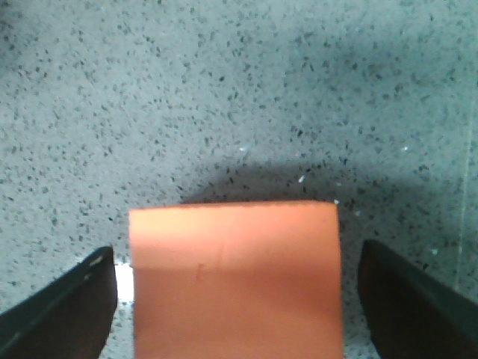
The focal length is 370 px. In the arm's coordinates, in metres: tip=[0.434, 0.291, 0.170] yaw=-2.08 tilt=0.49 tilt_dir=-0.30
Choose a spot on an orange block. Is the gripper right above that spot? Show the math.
Orange block: at (237, 280)
Where the gripper would land: (245, 271)
Error right in the image ≈ -0.001 m
Error up in the image ≈ 0.000 m
Image right, in the arm's axes = (cos(yaw), sin(yaw)) = (cos(-2.08), sin(-2.08)) = (-0.487, -0.873)
Image up, in the arm's axes = (-sin(yaw), cos(yaw)) = (0.873, -0.487)
Move = error right × image right + error up × image up = -0.001 × (-0.487, -0.873) + 0.000 × (0.873, -0.487) = (0.000, 0.001) m
Target = tip + move = (0.434, 0.291) + (0.000, 0.001) = (0.434, 0.292) m
Distance to move = √(0.000² + 0.001²) = 0.001 m
Lined up (within 0.02 m)? 0.001 < 0.02, so yes
